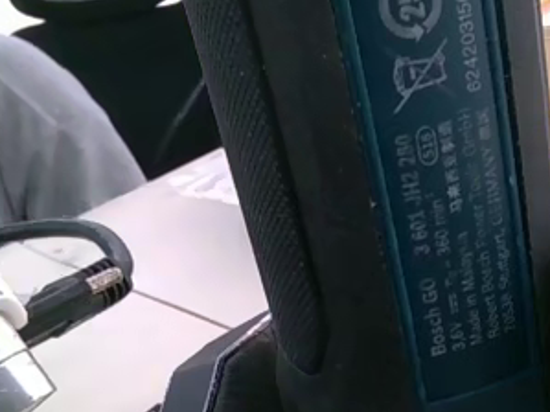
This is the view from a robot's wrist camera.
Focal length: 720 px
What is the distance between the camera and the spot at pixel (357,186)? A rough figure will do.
I'd estimate 7 centimeters.
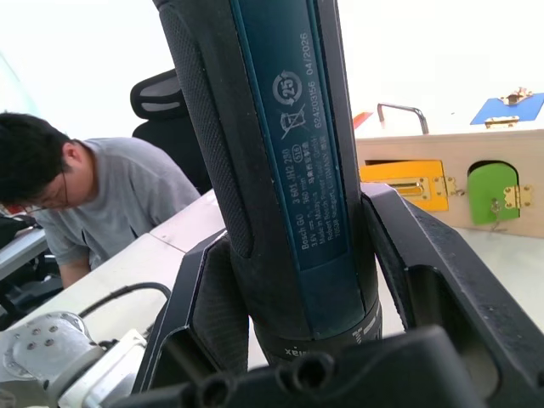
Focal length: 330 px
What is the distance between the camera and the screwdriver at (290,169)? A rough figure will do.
I'd estimate 6 centimeters.
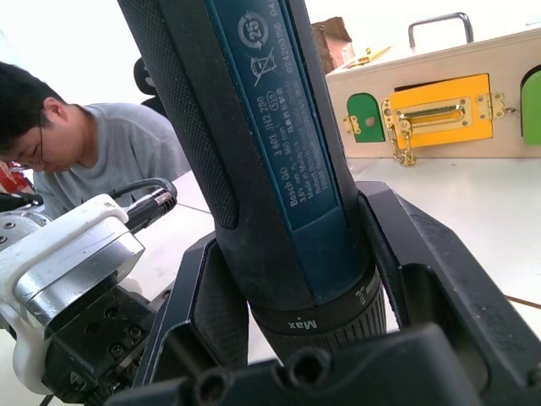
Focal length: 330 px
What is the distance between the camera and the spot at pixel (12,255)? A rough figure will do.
I'd estimate 11 centimeters.
